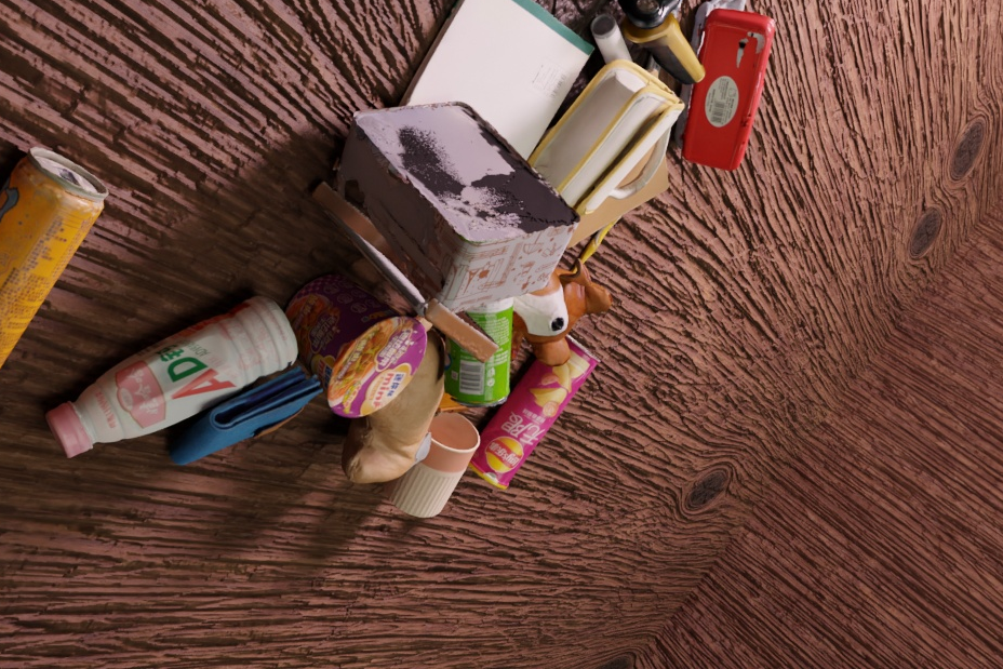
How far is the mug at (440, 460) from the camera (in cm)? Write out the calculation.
Edges: (465, 416), (408, 515)
Physical size across the line of sight ≈ 13.5 cm
Size in pixels = sqrt((465 - 408)^2 + (515 - 416)^2) = 114 px
Focal length ≈ 990 px
Depth = focal length * physical size / size in pixels = 990 * 13.5 / 114 = 117.2 cm
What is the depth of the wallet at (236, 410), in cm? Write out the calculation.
Edges: (170, 453), (317, 378)
Physical size across the line of sight ≈ 14.5 cm
Size in pixels = sqrt((317 - 170)^2 + (453 - 378)^2) = 165 px
Depth = focal length * physical size / size in pixels = 990 * 14.5 / 165 = 87.0 cm
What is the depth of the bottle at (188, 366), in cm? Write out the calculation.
Edges: (56, 438), (288, 322)
Physical size across the line of sight ≈ 21.0 cm
Size in pixels = sqrt((288 - 56)^2 + (438 - 322)^2) = 259 px
Depth = focal length * physical size / size in pixels = 990 * 21.0 / 259 = 80.3 cm
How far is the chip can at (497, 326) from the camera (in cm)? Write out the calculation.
Edges: (481, 304), (475, 407)
Physical size across the line of sight ≈ 10.1 cm
Size in pixels = sqrt((481 - 475)^2 + (407 - 304)^2) = 103 px
Depth = focal length * physical size / size in pixels = 990 * 10.1 / 103 = 97.1 cm
